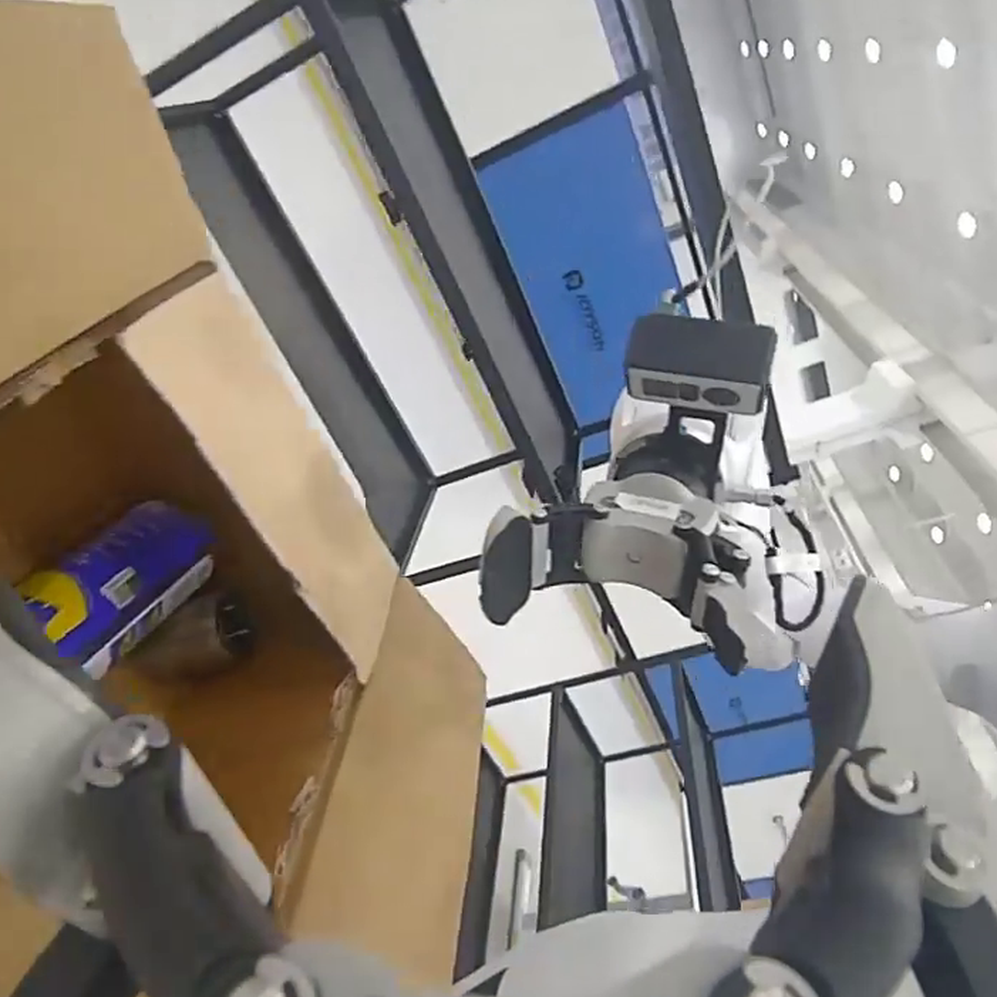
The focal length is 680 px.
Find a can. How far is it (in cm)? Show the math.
Position in the image: (138, 572)
Edge pixels: (97, 536), (156, 626)
Size in pixels = √((156 − 97)² + (626 − 536)²) = 108 px
True size ≈ 6.0 cm
Depth = focal length × true size / size in pixels = 680 × 6.0 / 108 = 37.8 cm
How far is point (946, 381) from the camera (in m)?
5.260
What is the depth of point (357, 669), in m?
0.399
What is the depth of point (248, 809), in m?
0.342
